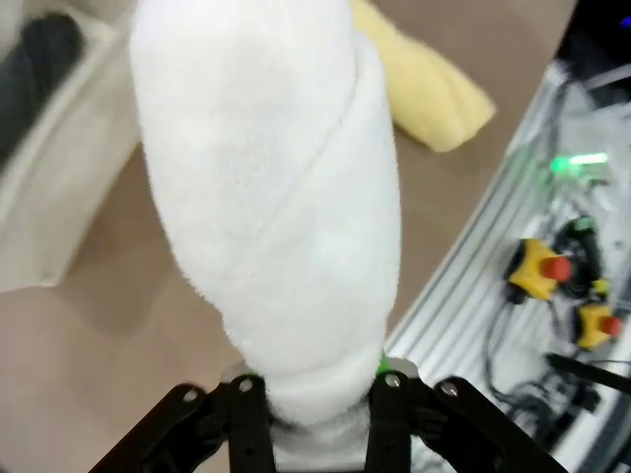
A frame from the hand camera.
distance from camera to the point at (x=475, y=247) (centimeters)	54
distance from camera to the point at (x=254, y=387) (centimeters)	11
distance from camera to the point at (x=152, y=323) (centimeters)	32
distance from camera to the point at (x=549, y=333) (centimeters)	56
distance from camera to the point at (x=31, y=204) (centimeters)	19
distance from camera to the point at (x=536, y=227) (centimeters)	56
